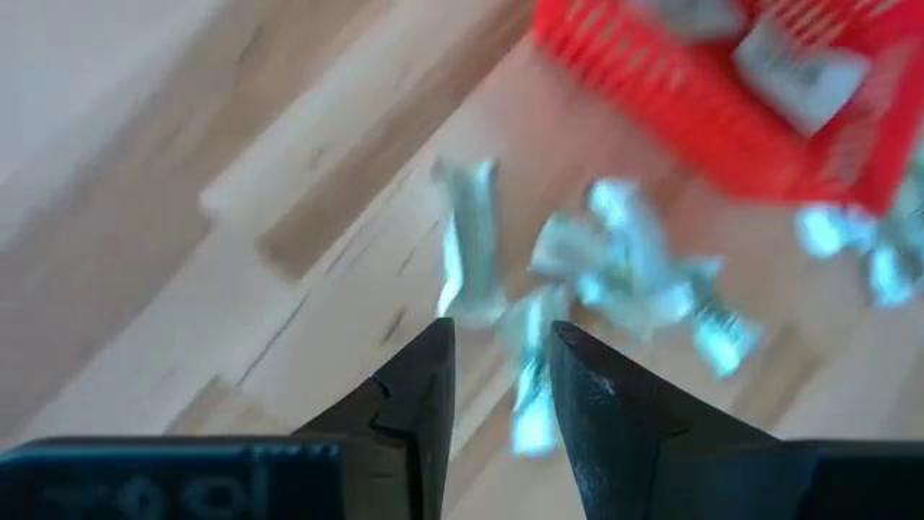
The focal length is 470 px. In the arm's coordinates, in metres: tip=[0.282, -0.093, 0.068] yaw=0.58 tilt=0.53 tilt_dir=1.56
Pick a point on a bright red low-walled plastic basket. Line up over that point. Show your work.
Bright red low-walled plastic basket: at (672, 84)
Going straight down, the gripper lands at: (434, 329)
Offset right in the image ≈ 0.079 m
Offset up in the image ≈ 0.090 m
Image right, in the arm's axes = (cos(yaw), sin(yaw)) = (cos(0.58), sin(0.58)) = (0.836, 0.548)
Image up, in the arm's axes = (-sin(yaw), cos(yaw)) = (-0.548, 0.836)
Move = offset right × image right + offset up × image up = 0.079 × (0.836, 0.548) + 0.090 × (-0.548, 0.836) = (0.017, 0.119) m
New position = tip + move = (0.282, -0.093) + (0.017, 0.119) = (0.299, 0.026) m
Distance to move = √(0.017² + 0.119²) = 0.120 m
Already lined up (within 0.02 m)? 0.120 ≥ 0.02, so no
